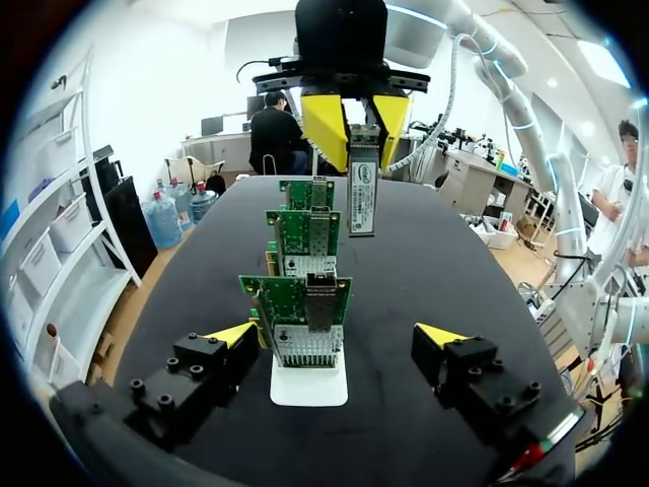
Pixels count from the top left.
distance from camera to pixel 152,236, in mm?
Its depth is about 1332 mm.
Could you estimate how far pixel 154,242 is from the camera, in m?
Somewhere near 1.364 m.
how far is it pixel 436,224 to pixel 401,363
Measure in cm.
Around 38.0 cm, point to point.
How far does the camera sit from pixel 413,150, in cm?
Around 238.2 cm.
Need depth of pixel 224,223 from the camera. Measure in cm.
Maybe 42.6 cm.
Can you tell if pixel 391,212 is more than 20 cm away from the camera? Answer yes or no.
yes
